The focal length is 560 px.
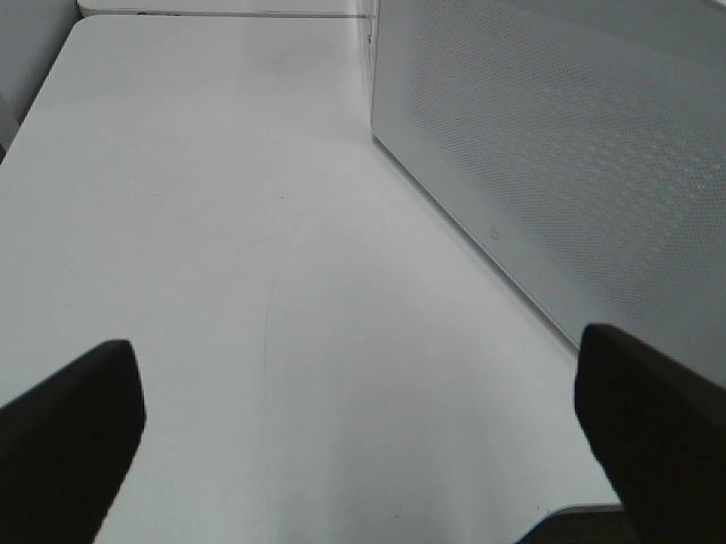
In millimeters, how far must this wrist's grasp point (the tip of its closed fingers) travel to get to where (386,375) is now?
272

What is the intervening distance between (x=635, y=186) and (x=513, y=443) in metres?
0.17

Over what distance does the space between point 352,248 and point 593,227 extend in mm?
190

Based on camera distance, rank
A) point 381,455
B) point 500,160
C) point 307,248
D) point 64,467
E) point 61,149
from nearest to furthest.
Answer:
1. point 64,467
2. point 381,455
3. point 500,160
4. point 307,248
5. point 61,149

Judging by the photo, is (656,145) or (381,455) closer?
(656,145)

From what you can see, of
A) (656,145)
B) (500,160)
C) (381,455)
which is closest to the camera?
(656,145)

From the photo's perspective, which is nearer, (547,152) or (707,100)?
(707,100)

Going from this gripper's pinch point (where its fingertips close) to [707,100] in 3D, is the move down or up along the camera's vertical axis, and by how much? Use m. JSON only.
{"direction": "up", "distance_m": 0.098}

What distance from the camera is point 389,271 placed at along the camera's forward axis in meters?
0.45

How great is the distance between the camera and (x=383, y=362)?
393 mm

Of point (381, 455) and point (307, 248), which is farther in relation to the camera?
point (307, 248)

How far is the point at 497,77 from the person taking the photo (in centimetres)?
36.8

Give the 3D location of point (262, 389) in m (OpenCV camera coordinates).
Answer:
(-0.066, 0.096, 0.377)

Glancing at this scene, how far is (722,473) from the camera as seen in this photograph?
79mm

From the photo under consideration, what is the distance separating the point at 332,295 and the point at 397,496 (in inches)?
6.00

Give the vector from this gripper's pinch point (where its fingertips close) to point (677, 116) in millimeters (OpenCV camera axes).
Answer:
(151, -94, 149)

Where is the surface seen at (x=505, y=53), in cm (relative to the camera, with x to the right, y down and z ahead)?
(9.1, -12.2, 35.4)

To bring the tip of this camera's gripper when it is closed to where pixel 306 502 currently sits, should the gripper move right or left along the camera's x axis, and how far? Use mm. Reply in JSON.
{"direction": "left", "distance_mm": 32}

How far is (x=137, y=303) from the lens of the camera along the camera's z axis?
0.42 metres

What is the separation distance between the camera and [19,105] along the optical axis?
584 millimetres

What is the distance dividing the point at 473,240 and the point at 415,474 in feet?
0.66

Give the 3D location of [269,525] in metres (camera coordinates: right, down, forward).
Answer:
(-0.052, 0.159, 0.323)

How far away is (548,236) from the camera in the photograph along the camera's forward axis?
381 millimetres

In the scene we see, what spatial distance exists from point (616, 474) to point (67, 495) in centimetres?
9.8

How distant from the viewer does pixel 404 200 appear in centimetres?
49.8

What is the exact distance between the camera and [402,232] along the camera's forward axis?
18.61 inches

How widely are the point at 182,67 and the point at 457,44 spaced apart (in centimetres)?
36.0
